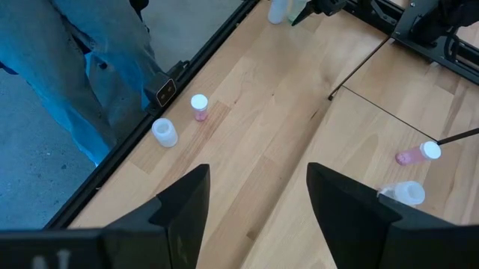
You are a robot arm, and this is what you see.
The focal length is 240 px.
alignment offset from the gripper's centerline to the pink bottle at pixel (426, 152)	10.5 inches to the right; 3.7 inches down
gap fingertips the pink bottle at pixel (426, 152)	14.3 inches
